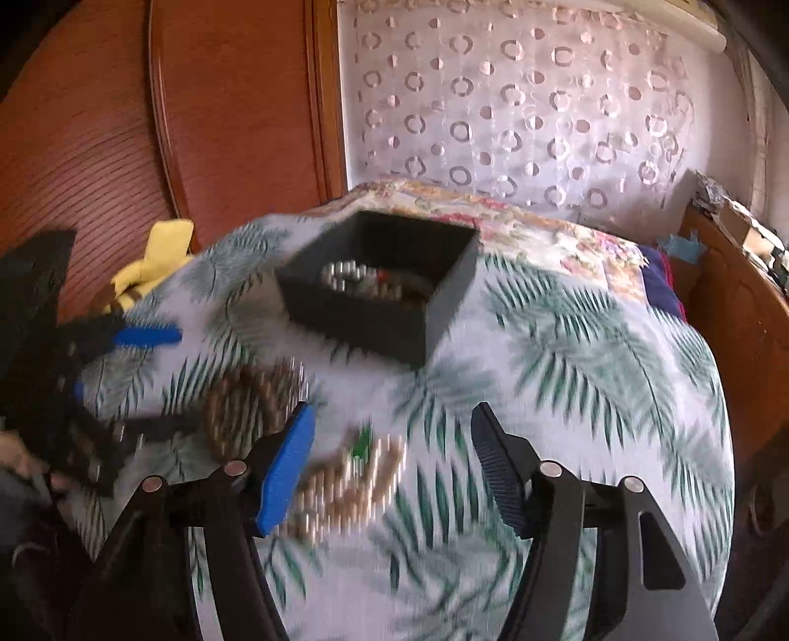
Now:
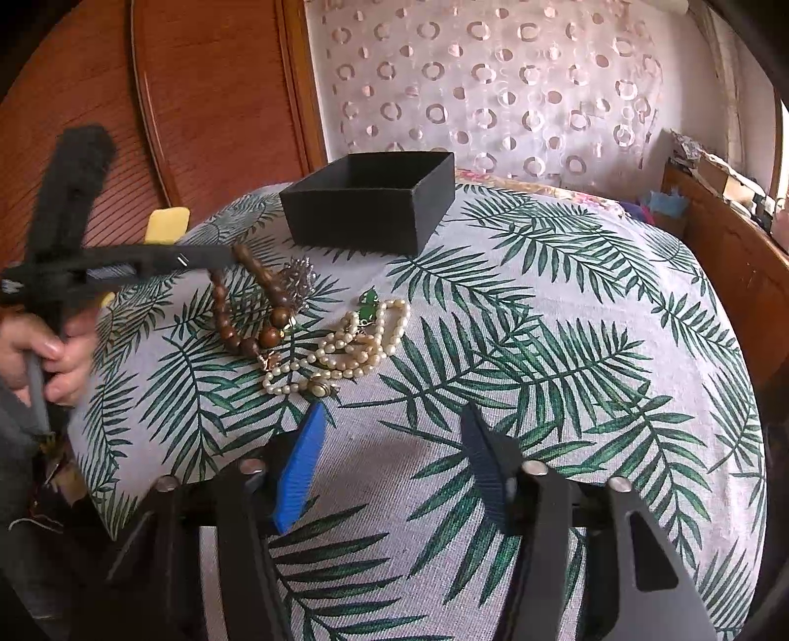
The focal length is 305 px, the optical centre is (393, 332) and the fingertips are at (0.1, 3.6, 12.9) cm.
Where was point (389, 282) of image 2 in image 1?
[388, 411]
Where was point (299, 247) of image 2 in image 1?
[295, 329]
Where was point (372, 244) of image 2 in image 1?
[375, 348]
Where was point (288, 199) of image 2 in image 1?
[287, 285]
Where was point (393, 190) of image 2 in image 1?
[405, 300]
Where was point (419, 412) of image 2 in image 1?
[401, 578]
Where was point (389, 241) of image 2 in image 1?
[394, 351]
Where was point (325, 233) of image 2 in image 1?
[324, 325]
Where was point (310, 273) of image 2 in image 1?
[304, 385]
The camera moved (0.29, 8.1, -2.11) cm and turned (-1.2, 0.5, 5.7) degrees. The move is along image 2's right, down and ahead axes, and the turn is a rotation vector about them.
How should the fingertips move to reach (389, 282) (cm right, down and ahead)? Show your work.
Match in image 1: (388, 411)
Lens distortion: small
With the camera's turn undone = (388, 411) rotated by (1.2, -0.5, -5.7) degrees = (393, 404)
Shift in y = 404 - 282 = 122 px
Pixels from centre = 404 - 332 = 72 px
Depth = (focal length * move down - pixels from centre * move ahead) / shift = (305 * 8.1 - 72 * (-2.11)) / 122 = (2470.5 - (-151.92)) / 122 = 2622.42 / 122 = 21.5 cm
Right of the camera = (x - centre x) * depth / focal length = (389 - 393) * 21.5 / 305 = -0.3 cm
Down from the camera = (y - centre y) * depth / focal length = (282 - 332) * 21.5 / 305 = -3.5 cm
Offset = (right, down, depth) - fingertips = (-0.3, -3.5, 21.5) - (0.1, 3.6, 12.9) = (-0.4, -7.1, 8.6) cm
Is that point where the fingertips would close? no
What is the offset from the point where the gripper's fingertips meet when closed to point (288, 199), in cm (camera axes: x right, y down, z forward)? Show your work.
Match in image 1: (287, 285)
Lens distortion: too large to triangulate
Depth by eye: about 23.7 cm
Right of the camera: about -9.2 cm
Down from the camera: about -11.6 cm
Offset = (right, down, depth) - fingertips = (-9.2, -11.6, 23.7) - (0.1, 3.6, 12.9) = (-9.3, -15.2, 10.8) cm
Is that point where the fingertips would close? no
